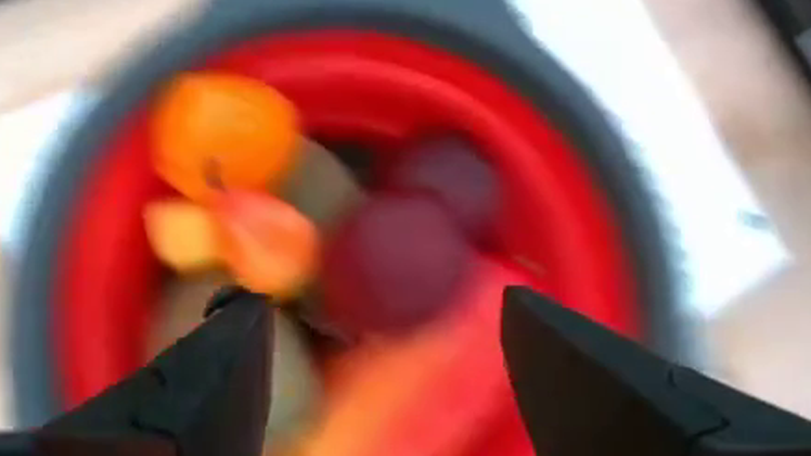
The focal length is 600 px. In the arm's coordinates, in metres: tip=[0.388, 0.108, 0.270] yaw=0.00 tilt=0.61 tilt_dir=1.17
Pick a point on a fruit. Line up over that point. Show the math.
Fruit: at (344, 241)
Going straight down, the gripper lands at: (293, 318)
Offset right in the image: about 0.011 m
Offset up in the image: about 0.022 m
Image right, in the arm's axes = (cos(yaw), sin(yaw)) = (cos(0.00), sin(0.00)) = (1.000, 0.000)
Image up, in the arm's axes = (-sin(yaw), cos(yaw)) = (0.000, 1.000)
Move = offset right * image right + offset up * image up = 0.011 * (1.000, 0.000) + 0.022 * (0.000, 1.000) = (0.011, 0.022) m
Goal = tip + move = (0.388, 0.108) + (0.011, 0.022) = (0.399, 0.130) m
Length of the move = sqrt(0.011^2 + 0.022^2) = 0.025 m
Lined up already (within 0.02 m)? 0.025 >= 0.02, so no
